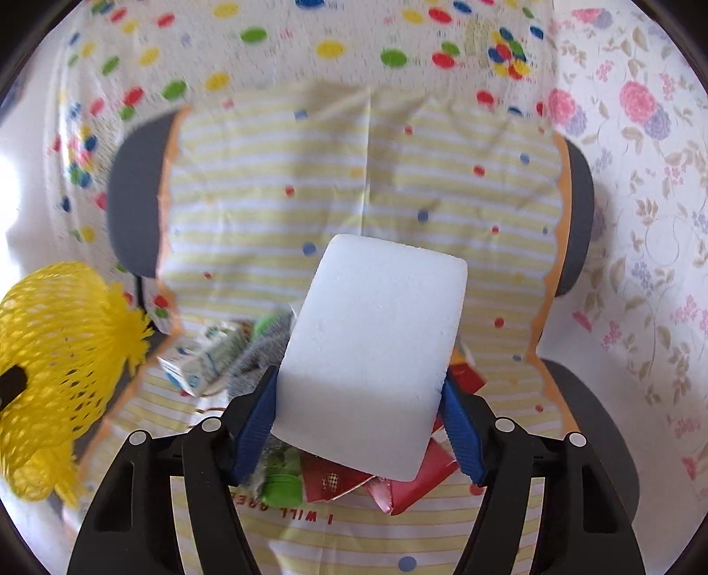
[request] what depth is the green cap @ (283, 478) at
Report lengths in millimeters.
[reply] About 159 mm
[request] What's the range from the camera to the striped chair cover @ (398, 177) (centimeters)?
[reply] About 28.6 cm
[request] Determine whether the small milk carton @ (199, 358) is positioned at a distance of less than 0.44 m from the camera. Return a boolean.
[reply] True
